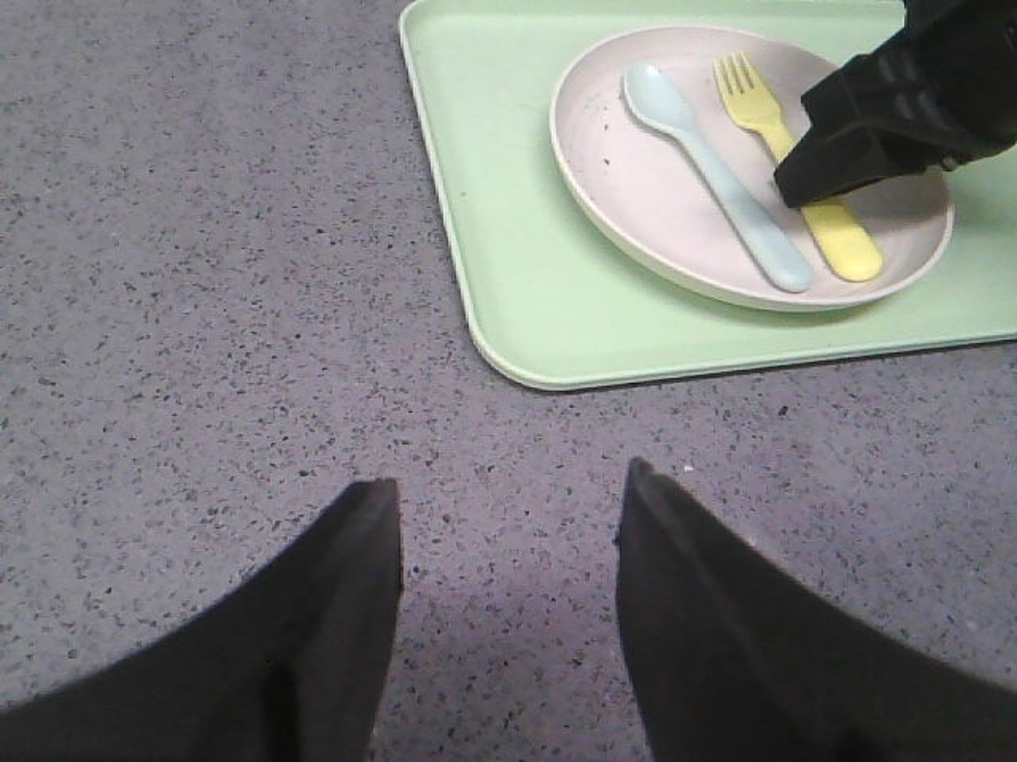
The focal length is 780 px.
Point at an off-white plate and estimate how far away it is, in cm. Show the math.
Pixel: (630, 175)
Endpoints: (550, 114), (951, 228)
Apparent span = √((951 - 550)² + (228 - 114)²) = 417 px
Real span ≈ 19.3 cm
Depth = focal length · real span / apparent span = 780 · 19.3 / 417 = 36.1 cm
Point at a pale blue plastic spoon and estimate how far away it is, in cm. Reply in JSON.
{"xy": [655, 102], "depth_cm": 41.4}
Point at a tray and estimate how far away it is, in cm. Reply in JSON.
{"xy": [563, 310], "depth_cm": 33.7}
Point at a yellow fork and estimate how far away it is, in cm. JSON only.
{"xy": [852, 254], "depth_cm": 36.6}
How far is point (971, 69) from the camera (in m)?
0.291
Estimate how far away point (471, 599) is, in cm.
26.2
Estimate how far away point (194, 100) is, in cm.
38.4
